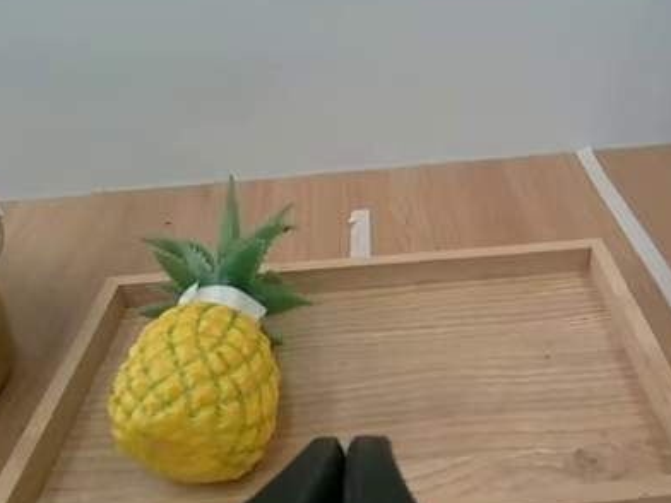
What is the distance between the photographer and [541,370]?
0.286m

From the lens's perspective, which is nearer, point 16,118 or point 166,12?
point 166,12

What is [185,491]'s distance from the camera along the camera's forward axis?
0.257 meters

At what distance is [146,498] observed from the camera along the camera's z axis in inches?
10.14

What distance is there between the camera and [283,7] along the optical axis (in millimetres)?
435

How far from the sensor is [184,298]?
0.936 ft

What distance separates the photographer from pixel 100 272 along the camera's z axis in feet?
1.361

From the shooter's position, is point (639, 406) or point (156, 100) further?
point (156, 100)

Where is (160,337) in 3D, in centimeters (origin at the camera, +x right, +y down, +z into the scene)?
(-6.3, 3.2, 24.9)

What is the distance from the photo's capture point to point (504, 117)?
1.534 ft

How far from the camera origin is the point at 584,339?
0.298 meters

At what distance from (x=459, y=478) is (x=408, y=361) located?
69mm

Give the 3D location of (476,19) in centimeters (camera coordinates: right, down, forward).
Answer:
(9.3, -15.2, 43.3)

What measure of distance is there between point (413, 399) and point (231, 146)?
26.8 cm

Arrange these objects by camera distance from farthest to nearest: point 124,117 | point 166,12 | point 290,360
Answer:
point 124,117 → point 166,12 → point 290,360

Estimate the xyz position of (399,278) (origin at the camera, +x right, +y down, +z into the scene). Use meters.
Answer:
(0.034, 0.014, 0.349)

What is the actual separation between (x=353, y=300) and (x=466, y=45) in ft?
0.673

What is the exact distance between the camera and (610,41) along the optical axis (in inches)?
17.16

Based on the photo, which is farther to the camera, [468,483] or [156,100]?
[156,100]

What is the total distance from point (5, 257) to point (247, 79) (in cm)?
19.0

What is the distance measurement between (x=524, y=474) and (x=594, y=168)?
0.280 metres

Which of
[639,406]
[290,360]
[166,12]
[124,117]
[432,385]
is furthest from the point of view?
[124,117]
